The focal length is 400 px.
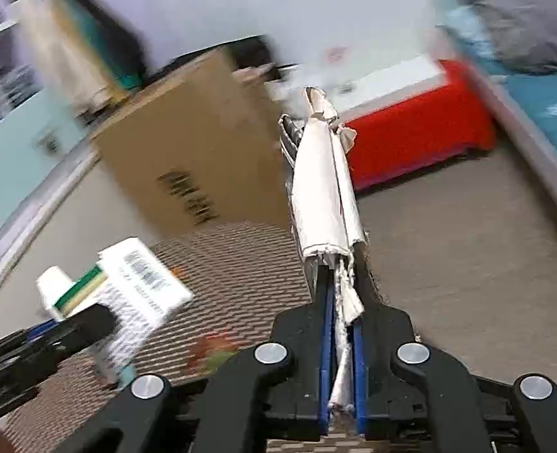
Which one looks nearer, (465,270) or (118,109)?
(465,270)

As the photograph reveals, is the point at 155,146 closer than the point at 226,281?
No

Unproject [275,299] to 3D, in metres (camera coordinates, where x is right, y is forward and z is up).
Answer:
(-0.004, 0.381, -0.071)

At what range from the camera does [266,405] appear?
0.245 ft

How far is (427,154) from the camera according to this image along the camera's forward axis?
1.425 m

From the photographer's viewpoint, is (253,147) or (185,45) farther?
(185,45)

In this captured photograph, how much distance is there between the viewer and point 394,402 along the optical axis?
0.071m

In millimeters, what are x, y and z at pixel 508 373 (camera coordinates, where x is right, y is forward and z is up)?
(542, 806, -383)

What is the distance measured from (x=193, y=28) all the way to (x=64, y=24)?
600 mm

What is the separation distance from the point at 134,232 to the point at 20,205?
416 mm

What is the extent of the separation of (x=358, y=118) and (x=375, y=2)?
525 millimetres

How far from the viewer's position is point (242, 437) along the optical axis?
61 mm

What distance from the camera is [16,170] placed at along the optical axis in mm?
1002

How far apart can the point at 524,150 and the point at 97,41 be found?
1478 mm

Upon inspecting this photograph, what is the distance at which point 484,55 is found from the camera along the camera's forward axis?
3.655 ft

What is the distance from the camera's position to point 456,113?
129.6 centimetres

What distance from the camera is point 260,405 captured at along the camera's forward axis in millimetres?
72
